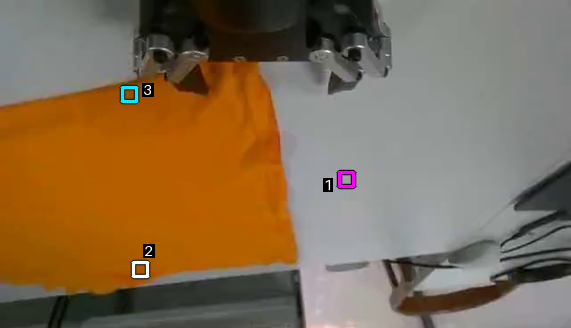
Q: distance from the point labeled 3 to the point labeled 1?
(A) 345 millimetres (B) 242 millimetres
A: (B) 242 millimetres
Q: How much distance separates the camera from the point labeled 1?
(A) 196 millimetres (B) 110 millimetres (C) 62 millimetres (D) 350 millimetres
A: (D) 350 millimetres
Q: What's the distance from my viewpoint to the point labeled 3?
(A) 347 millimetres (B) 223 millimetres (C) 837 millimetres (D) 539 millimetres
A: (B) 223 millimetres
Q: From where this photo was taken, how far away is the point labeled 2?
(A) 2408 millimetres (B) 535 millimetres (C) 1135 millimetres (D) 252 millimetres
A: (B) 535 millimetres
